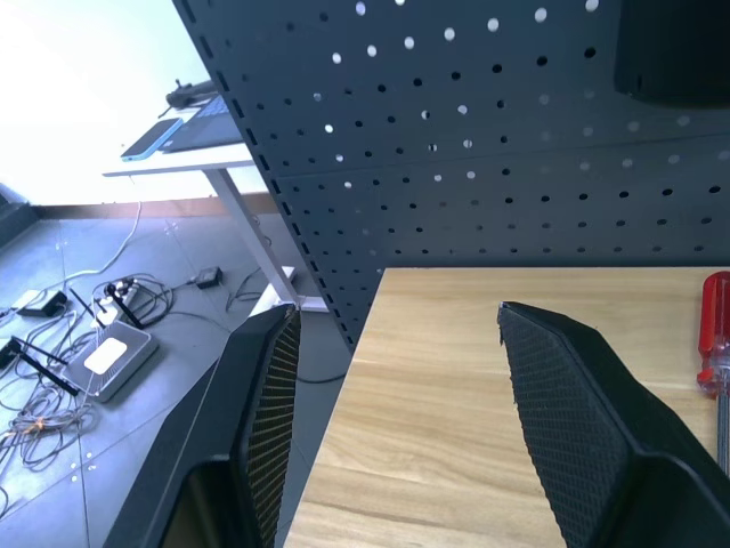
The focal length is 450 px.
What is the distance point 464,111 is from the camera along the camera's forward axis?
0.286m

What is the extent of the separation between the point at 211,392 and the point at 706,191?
321 millimetres

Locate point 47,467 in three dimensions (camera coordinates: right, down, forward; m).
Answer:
(-0.938, 0.566, 1.317)

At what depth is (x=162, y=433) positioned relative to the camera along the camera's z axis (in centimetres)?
6.5

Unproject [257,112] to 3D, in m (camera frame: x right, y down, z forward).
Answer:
(-0.083, -0.128, 0.349)

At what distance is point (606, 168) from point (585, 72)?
66mm

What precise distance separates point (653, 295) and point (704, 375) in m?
0.072

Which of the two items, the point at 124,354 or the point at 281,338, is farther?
the point at 124,354

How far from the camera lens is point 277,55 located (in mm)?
305

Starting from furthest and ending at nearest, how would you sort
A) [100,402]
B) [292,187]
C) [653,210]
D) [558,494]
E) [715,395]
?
1. [100,402]
2. [292,187]
3. [653,210]
4. [715,395]
5. [558,494]

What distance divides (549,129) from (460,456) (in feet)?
0.686

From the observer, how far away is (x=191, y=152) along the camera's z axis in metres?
0.958

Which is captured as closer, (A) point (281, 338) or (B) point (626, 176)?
(A) point (281, 338)

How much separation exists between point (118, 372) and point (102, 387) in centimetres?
6.3

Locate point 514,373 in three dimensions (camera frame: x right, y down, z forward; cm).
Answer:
(3.3, 2.1, 9.8)

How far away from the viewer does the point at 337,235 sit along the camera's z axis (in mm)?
421

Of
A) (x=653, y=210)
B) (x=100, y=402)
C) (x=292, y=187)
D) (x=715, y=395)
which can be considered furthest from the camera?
(x=100, y=402)

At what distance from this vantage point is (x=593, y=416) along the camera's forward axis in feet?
0.213

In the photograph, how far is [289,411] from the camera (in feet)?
0.283

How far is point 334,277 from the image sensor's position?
0.470m

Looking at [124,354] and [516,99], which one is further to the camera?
[124,354]

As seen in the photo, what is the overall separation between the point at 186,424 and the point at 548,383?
0.060 meters

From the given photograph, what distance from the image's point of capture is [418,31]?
0.262 m
